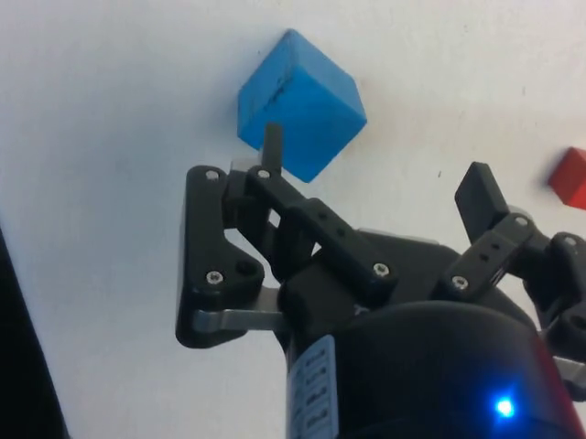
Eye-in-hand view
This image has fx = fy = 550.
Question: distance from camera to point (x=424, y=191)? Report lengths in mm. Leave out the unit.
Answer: 380

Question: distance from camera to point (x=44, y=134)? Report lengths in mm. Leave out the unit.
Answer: 340

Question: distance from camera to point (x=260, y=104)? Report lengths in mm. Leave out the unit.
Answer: 284

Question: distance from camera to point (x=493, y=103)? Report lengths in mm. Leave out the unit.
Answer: 341

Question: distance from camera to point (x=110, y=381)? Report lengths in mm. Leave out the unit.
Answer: 495

